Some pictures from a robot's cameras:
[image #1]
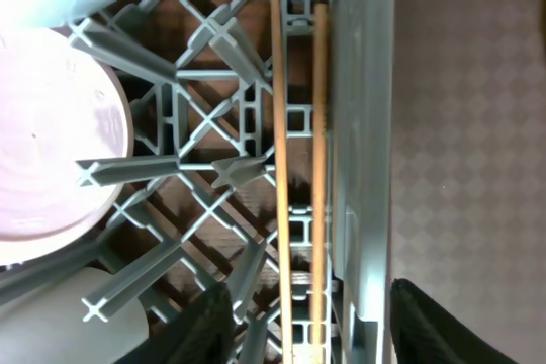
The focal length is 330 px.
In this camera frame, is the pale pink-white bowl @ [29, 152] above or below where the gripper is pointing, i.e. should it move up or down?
up
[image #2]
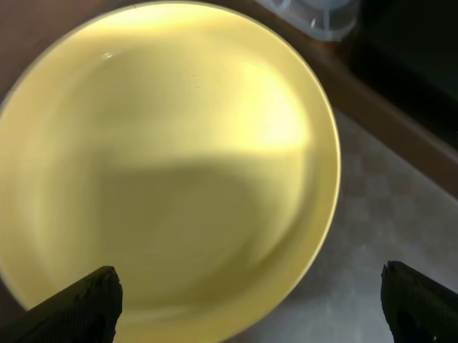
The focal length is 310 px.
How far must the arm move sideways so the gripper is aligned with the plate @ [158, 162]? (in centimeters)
left by 4.9 centimetres
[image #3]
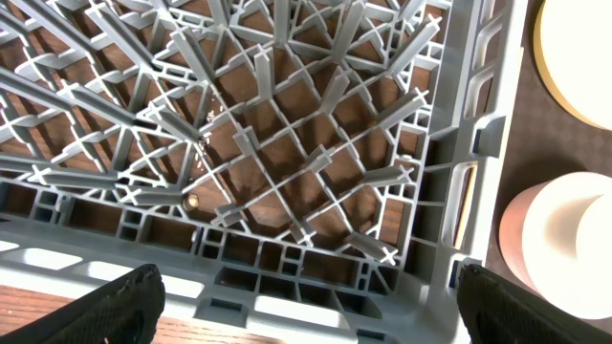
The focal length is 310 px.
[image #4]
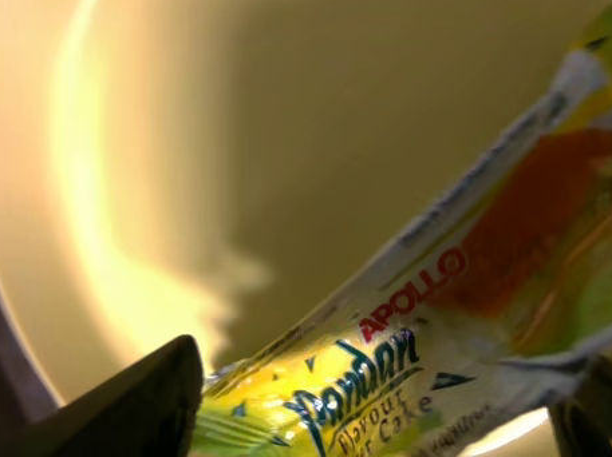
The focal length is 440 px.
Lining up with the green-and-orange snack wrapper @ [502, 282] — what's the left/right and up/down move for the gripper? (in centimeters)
right by 3.1 centimetres, up by 1.7 centimetres
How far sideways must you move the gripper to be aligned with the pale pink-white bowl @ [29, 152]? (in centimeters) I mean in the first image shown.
left by 10.1 centimetres
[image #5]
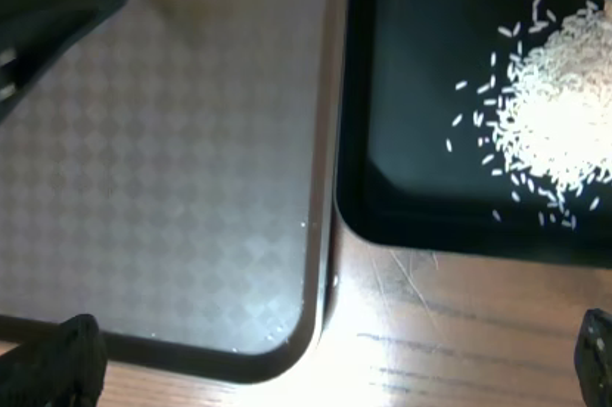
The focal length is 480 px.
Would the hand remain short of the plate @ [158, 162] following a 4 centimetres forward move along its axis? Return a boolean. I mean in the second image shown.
true
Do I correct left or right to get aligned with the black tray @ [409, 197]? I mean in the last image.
right
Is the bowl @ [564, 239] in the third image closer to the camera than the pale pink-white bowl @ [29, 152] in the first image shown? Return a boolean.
false
